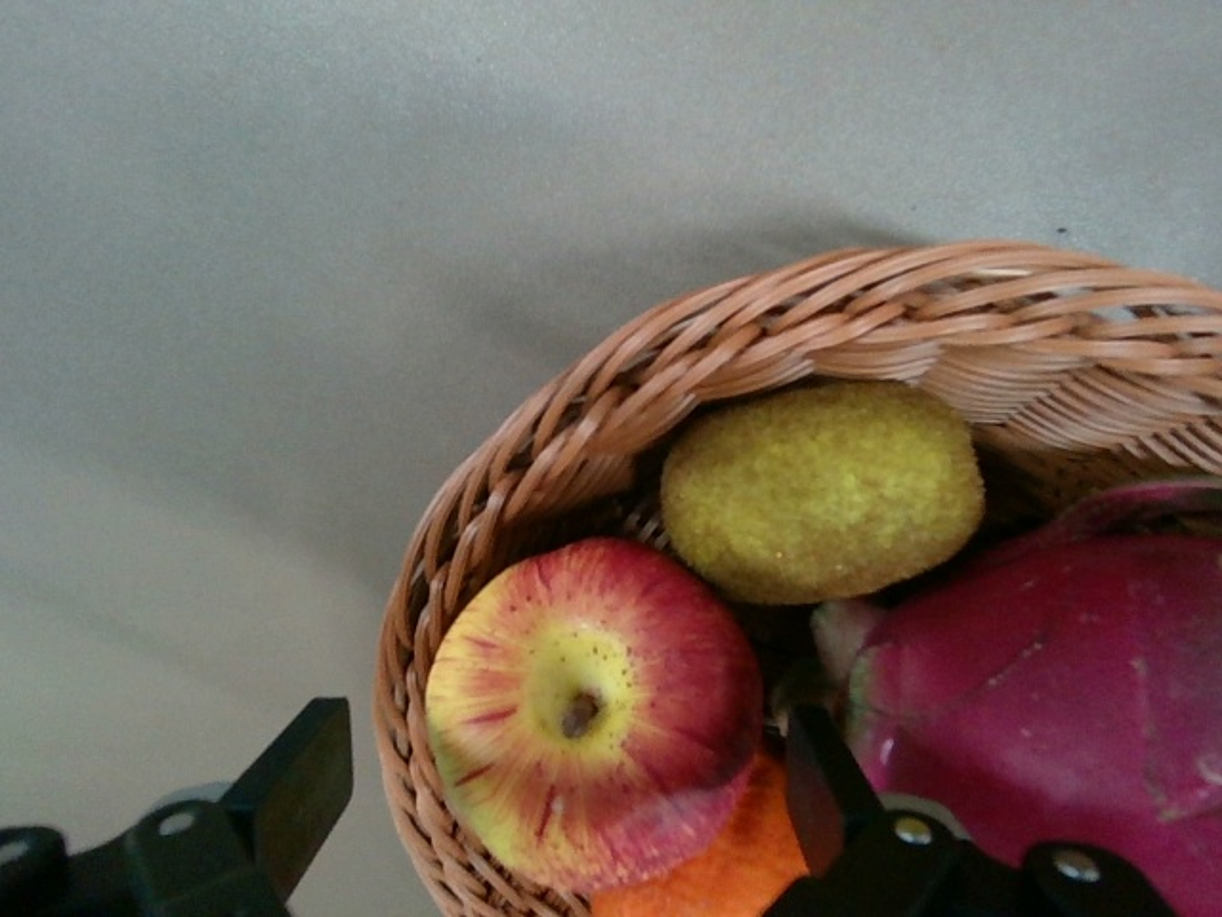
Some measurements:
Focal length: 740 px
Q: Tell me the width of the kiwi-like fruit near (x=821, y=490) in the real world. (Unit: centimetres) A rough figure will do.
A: 4 cm
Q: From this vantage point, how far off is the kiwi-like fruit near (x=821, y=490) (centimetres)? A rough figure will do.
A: 14 cm
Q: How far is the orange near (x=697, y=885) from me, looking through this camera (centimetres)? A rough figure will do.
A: 15 cm
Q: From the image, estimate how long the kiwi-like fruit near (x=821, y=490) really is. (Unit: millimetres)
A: 63 mm
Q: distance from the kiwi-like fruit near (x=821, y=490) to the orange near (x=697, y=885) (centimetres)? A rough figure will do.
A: 9 cm
